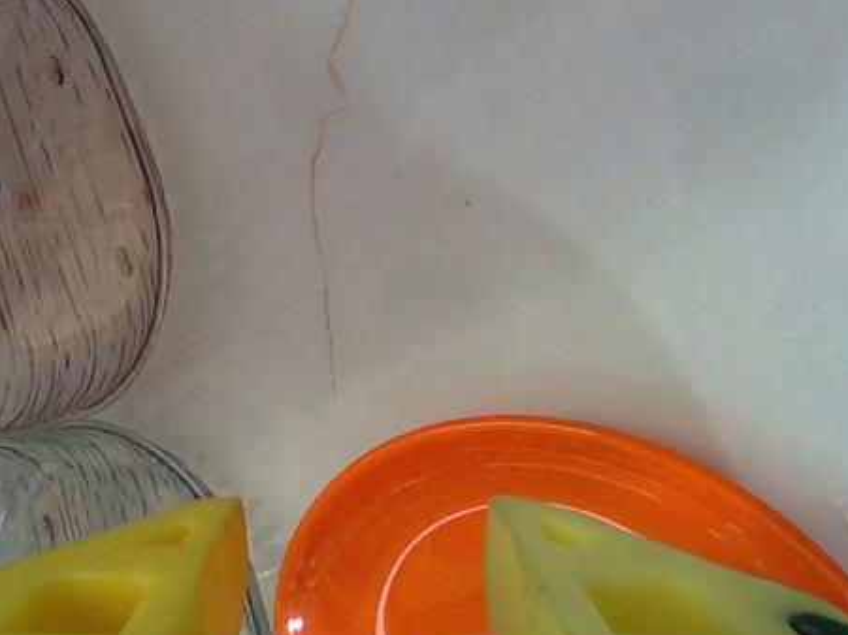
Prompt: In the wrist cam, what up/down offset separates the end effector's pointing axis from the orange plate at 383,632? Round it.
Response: Should be 4 inches down.

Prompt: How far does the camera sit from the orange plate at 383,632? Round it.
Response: It's roughly 8 inches from the lens.

